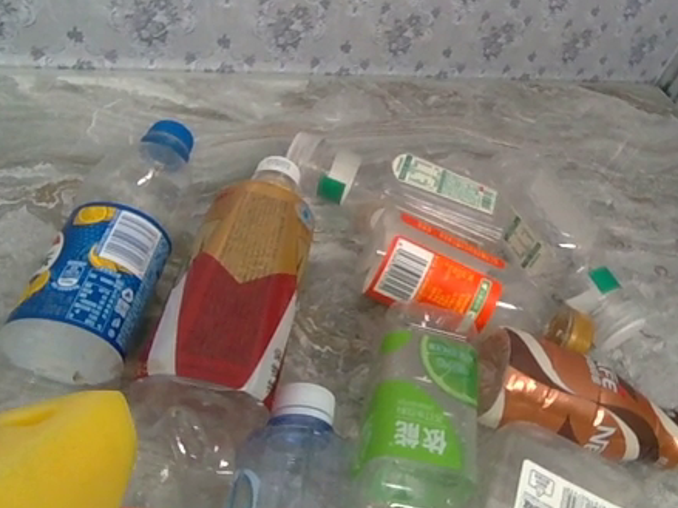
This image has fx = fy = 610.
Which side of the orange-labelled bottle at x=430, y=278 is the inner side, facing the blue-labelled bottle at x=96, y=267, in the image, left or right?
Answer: left
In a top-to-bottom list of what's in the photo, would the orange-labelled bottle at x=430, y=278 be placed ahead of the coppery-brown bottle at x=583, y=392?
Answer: yes
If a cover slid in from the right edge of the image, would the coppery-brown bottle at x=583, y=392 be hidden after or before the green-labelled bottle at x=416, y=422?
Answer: before
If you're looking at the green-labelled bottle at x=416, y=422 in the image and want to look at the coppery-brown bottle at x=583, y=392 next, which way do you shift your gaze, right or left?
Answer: right
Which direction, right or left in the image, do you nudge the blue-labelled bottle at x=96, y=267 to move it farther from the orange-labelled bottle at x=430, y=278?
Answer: left
